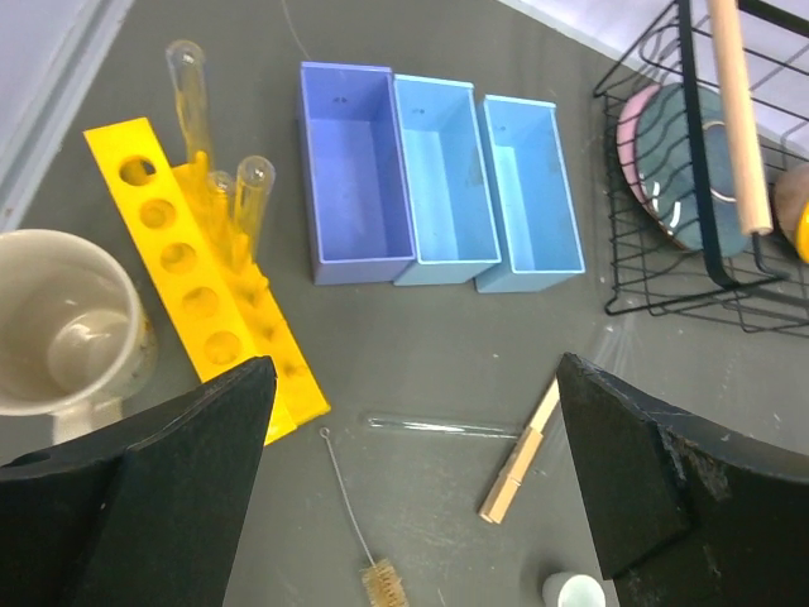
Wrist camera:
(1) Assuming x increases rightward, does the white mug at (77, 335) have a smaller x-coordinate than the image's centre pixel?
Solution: yes
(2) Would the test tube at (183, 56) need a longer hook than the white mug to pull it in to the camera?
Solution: no
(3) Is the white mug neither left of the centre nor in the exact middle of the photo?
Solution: no
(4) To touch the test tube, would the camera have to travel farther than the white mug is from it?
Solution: no
